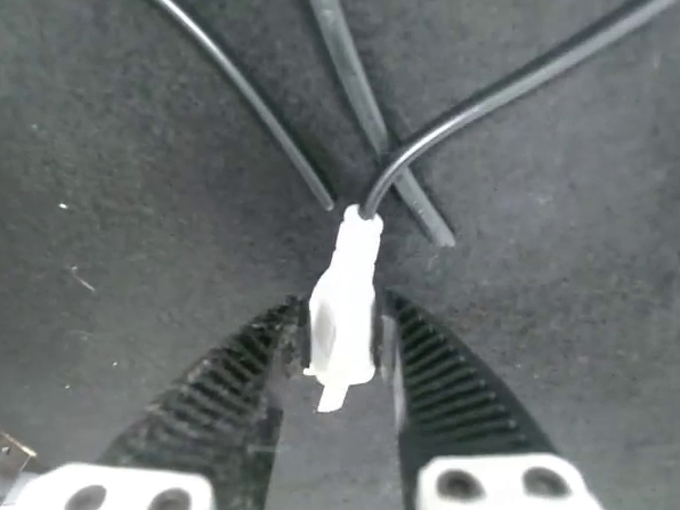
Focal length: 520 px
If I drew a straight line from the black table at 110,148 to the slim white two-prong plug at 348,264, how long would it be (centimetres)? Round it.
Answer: ~6 centimeters.
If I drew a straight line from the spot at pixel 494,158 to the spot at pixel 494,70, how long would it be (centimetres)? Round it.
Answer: ~2 centimeters.
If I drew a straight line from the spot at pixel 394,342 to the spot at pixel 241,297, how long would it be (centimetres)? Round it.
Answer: ~5 centimeters.
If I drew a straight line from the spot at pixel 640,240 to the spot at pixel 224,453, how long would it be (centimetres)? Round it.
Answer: ~10 centimeters.
